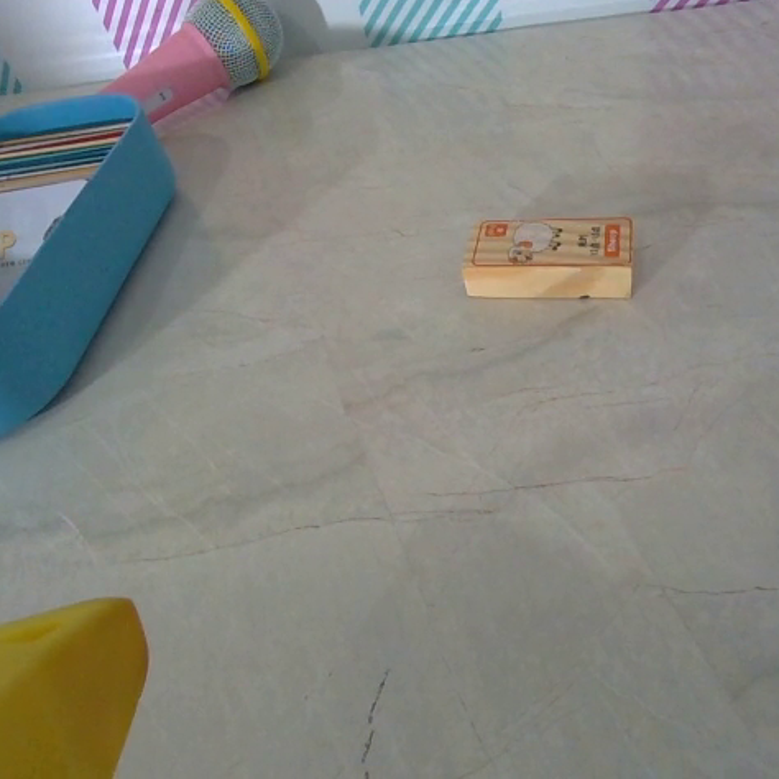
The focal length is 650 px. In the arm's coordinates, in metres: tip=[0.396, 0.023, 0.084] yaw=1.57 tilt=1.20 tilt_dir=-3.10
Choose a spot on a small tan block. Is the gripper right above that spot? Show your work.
Small tan block: pixel (551, 258)
Where the gripper would land: (498, 753)
Error right in the picture ≈ 0.027 m
Error up in the picture ≈ 0.152 m
Picture right, in the arm's axes = (cos(yaw), sin(yaw)) = (cos(1.57), sin(1.57)) = (0.001, 1.000)
Picture up, in the arm's axes = (-sin(yaw), cos(yaw)) = (-1.000, 0.001)
Move = error right * picture right + error up * picture up = 0.027 * (0.001, 1.000) + 0.152 * (-1.000, 0.001) = (-0.152, 0.027) m
Goal = tip + move = (0.396, 0.023) + (-0.152, 0.027) = (0.244, 0.050) m
Distance to move = sqrt((-0.152)^2 + 0.027^2) = 0.154 m
Lined up (within 0.02 m)? 0.154 >= 0.02, so no
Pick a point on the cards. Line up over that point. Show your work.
Cards: pixel (9, 201)
Where the gripper would land: (498, 753)
Error right in the picture ≈ -0.204 m
Error up in the picture ≈ 0.214 m
Picture right, in the arm's axes = (cos(yaw), sin(yaw)) = (cos(1.57), sin(1.57)) = (0.001, 1.000)
Picture up, in the arm's axes = (-sin(yaw), cos(yaw)) = (-1.000, 0.001)
Move = error right * picture right + error up * picture up = -0.204 * (0.001, 1.000) + 0.214 * (-1.000, 0.001) = (-0.214, -0.204) m
Goal = tip + move = (0.396, 0.023) + (-0.214, -0.204) = (0.182, -0.181) m
Distance to move = sqrt((-0.214)^2 + (-0.204)^2) = 0.296 m
Lined up already (within 0.02 m)? 0.296 >= 0.02, so no
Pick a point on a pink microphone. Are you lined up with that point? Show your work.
Pink microphone: pixel (206, 58)
Where the gripper would land: (498, 753)
Error right in the picture ≈ -0.149 m
Error up in the picture ≈ 0.351 m
Picture right, in the arm's axes = (cos(yaw), sin(yaw)) = (cos(1.57), sin(1.57)) = (0.001, 1.000)
Picture up, in the arm's axes = (-sin(yaw), cos(yaw)) = (-1.000, 0.001)
Move = error right * picture right + error up * picture up = -0.149 * (0.001, 1.000) + 0.351 * (-1.000, 0.001) = (-0.351, -0.149) m
Goal = tip + move = (0.396, 0.023) + (-0.351, -0.149) = (0.045, -0.126) m
Distance to move = sqrt((-0.351)^2 + (-0.149)^2) = 0.381 m
Lined up (within 0.02 m)? 0.381 >= 0.02, so no
